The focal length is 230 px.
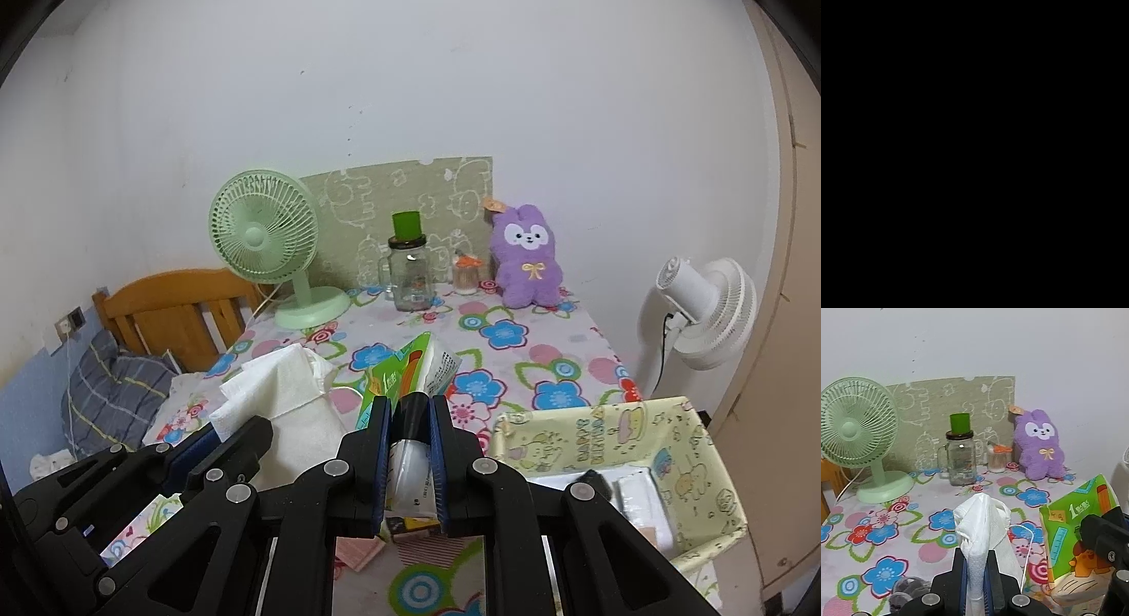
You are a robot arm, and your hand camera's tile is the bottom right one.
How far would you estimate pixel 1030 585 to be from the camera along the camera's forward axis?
0.967 ft

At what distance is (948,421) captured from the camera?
0.694m

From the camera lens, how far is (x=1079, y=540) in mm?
122

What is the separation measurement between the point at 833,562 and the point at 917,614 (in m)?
0.398

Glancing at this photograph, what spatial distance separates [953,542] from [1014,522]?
0.133 meters

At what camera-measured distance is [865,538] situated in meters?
0.415

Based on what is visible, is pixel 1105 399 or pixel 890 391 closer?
pixel 890 391

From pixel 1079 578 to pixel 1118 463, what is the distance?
888mm

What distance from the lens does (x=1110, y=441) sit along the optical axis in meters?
0.780

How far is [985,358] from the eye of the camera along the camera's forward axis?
0.639m

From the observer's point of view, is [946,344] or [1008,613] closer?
[1008,613]

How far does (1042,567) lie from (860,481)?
610mm

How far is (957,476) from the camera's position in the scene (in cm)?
60.0

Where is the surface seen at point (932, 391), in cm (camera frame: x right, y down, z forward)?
(-12.6, -21.3, 65.4)

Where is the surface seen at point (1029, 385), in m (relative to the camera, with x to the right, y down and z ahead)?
(0.168, -0.246, 0.681)

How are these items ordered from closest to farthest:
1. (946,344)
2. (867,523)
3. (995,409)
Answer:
1. (867,523)
2. (946,344)
3. (995,409)

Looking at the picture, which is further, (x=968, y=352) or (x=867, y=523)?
(x=968, y=352)

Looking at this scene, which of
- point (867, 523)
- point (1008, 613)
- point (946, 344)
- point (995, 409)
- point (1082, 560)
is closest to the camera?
point (1008, 613)

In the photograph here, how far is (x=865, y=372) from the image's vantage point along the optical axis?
0.600 meters

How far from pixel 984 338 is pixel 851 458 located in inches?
19.60

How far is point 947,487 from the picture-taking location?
0.607 metres

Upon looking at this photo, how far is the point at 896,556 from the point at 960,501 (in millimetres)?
212

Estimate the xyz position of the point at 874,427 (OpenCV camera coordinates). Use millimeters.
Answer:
(-213, -79, 454)
